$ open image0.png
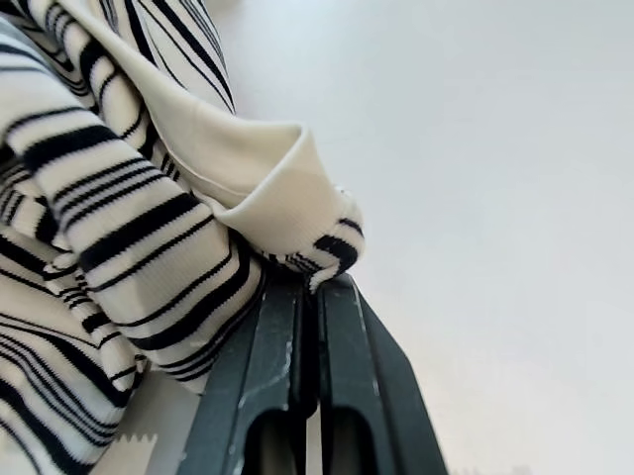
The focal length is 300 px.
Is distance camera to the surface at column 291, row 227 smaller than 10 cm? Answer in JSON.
{"result": true}

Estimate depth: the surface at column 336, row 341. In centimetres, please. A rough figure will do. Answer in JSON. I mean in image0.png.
{"result_cm": 6}

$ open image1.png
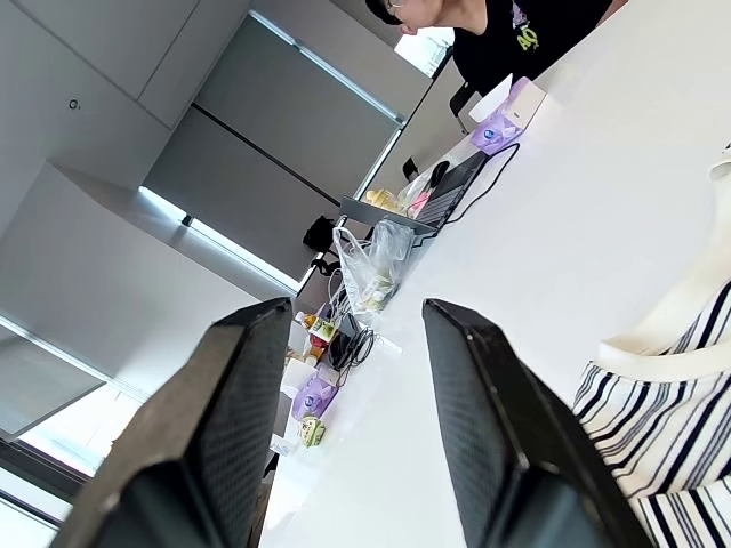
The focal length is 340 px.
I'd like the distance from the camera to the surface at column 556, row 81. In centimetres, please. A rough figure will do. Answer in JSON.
{"result_cm": 68}

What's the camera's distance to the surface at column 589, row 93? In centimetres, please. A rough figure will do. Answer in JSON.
{"result_cm": 51}

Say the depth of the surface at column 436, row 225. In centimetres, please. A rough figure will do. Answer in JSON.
{"result_cm": 82}

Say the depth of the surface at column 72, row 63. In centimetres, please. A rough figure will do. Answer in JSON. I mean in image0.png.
{"result_cm": 8}

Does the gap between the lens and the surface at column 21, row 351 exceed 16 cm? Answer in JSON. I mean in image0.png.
{"result": false}

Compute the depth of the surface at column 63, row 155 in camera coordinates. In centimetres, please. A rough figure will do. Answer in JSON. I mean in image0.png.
{"result_cm": 6}

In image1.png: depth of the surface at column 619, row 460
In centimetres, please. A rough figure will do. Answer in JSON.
{"result_cm": 18}

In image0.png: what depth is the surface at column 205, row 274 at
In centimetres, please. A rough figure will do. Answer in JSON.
{"result_cm": 7}

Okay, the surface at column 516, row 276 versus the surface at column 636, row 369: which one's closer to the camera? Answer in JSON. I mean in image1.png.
{"result": "surface at column 636, row 369"}

